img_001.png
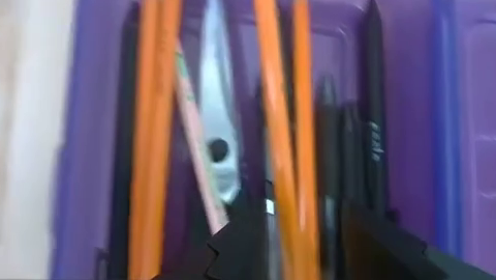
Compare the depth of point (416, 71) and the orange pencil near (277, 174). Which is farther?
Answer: point (416, 71)
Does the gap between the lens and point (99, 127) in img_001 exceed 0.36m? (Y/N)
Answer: N
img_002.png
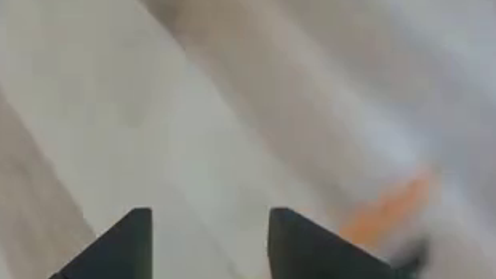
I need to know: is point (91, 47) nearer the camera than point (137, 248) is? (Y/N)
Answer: N
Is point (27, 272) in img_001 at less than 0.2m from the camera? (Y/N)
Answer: Y
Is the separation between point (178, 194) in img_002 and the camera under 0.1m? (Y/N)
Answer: N
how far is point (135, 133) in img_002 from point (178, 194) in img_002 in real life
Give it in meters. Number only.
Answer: 0.039
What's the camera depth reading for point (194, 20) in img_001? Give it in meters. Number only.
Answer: 0.157
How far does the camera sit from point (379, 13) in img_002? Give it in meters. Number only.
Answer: 0.253
